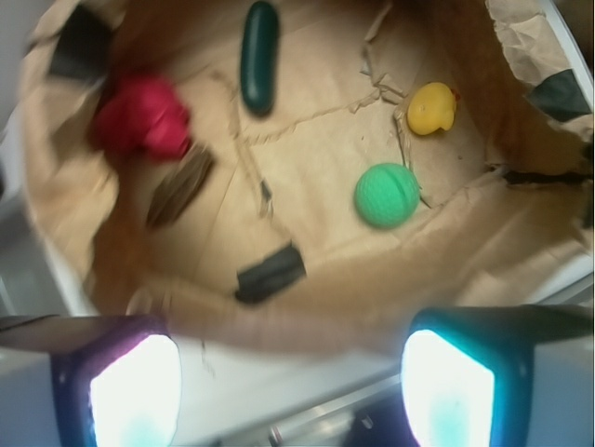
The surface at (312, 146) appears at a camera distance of 21.5 cm.
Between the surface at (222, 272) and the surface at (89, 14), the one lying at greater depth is the surface at (222, 272).
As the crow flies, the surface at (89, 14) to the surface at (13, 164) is 16.9 cm.
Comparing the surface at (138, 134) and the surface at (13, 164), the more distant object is the surface at (13, 164).
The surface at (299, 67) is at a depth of 21.3 cm.
